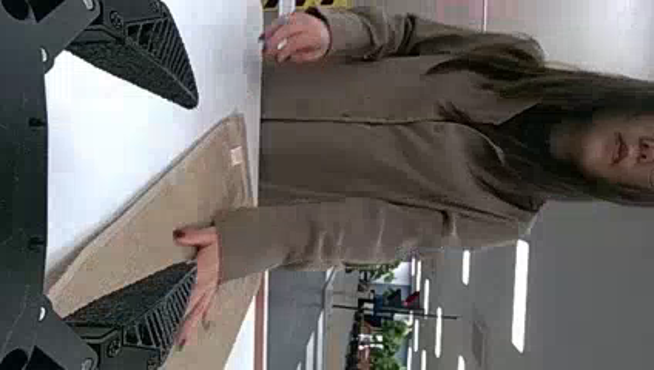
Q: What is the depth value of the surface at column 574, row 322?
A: Estimated at 274.2 centimeters.
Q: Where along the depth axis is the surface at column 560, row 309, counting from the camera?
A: That's 296.3 centimeters.
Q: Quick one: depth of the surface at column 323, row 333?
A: It's 593.3 centimeters away.
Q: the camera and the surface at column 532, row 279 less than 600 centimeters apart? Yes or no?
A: Yes.
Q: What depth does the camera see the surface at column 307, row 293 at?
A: About 508.1 centimeters from the camera.
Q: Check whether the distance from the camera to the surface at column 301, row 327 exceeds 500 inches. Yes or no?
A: No.
